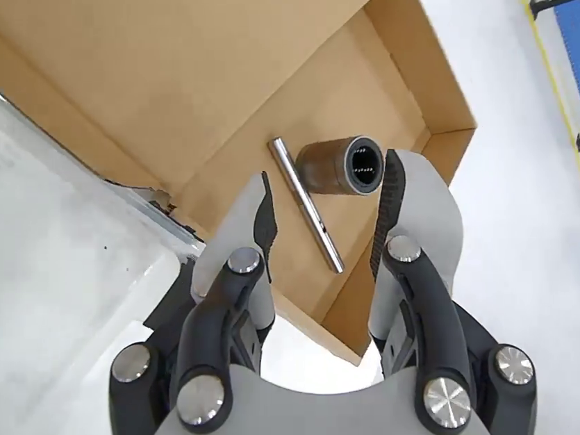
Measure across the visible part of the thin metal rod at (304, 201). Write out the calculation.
True size ~ 14.8 cm
Opposite edges: (273, 139), (341, 273)
Apparent size = sqrt((341 - 273)**2 + (273 - 139)**2) = 150 px
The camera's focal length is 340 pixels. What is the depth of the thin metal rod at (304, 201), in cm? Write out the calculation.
Depth = focal length * true size / apparent size = 340 * 14.8 / 150 = 33.5 cm
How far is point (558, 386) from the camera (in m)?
2.454
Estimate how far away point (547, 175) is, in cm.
235.3
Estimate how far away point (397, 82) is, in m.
0.415
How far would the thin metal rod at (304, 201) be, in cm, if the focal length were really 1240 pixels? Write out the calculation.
Depth = focal length * true size / apparent size = 1240 * 14.8 / 150 = 122.3 cm
